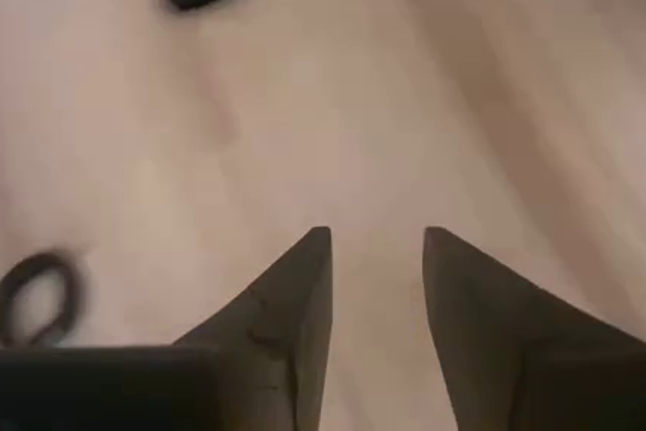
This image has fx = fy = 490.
how far forward along the approach axis is the black spring keychain near 45,264 relative to the finger tips
1. 12.2 cm
2. 18.7 cm
3. 7.9 cm
-> 1
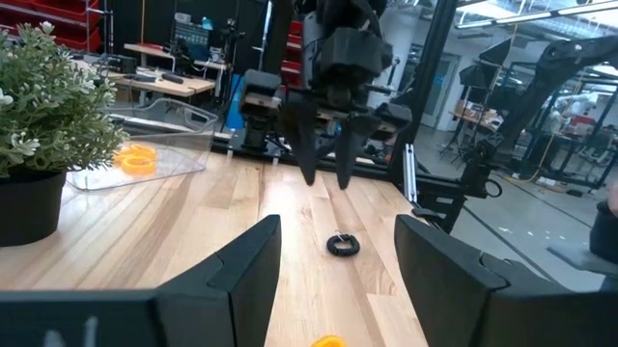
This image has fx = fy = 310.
how far forward along the approach axis is the black spring keychain relative to the finger tips
1. 67.0 cm
2. 32.2 cm
-> 2
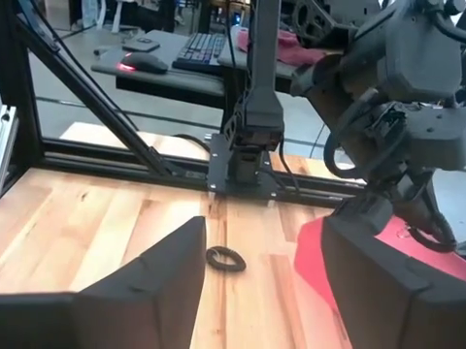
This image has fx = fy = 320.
how far forward along the approach axis is the black spring keychain relative to the finger tips
1. 3.6 cm
2. 28.2 cm
3. 14.2 cm
4. 7.1 cm
-> 2
